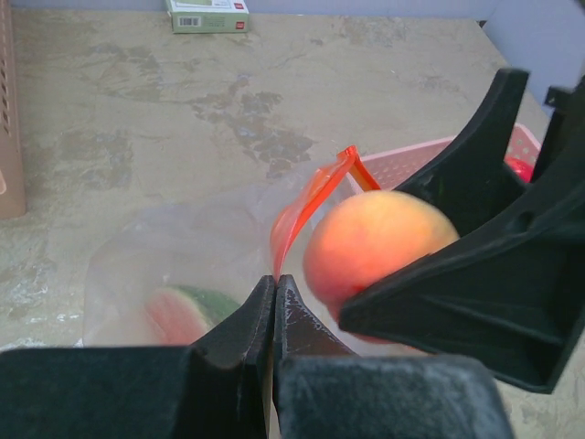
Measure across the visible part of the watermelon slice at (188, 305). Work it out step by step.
True span ≈ 6.3 cm
Edges: (154, 332), (209, 290)
Span in the image = √((209 − 154)² + (332 − 290)²) = 69 px
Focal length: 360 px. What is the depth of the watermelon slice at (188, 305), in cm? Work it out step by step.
Distance = focal length × true span / span in the image = 360 × 6.3 / 69 = 32.9 cm
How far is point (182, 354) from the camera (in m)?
0.034
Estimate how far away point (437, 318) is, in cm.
13.8
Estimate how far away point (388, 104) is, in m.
0.553
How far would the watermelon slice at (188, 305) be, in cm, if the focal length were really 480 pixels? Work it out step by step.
Distance = focal length × true span / span in the image = 480 × 6.3 / 69 = 43.8 cm
